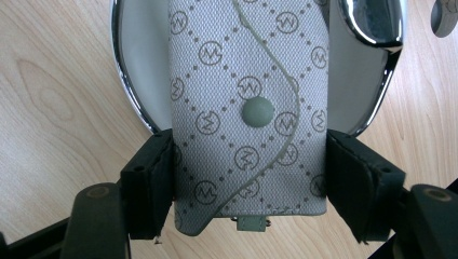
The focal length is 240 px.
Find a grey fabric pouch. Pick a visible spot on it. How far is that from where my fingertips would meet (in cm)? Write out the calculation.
Where the fingertips would meet: at (246, 147), depth ≈ 11.2 cm
Grey fabric pouch: at (245, 113), depth ≈ 7.6 cm
Ahead = object depth − fingertip depth = 7.6 − 11.2 = -3.6 cm
Right of the fingertips ≈ -0.3 cm
Down from the fingertips ≈ -1.4 cm
Straight-line distance = √(ahead² + right² + down²) = √((-3.6)² + (-0.3)² + (-1.4)²) = 3.9 cm
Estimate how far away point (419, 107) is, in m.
0.29
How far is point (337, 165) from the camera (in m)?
0.08
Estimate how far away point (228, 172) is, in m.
0.08
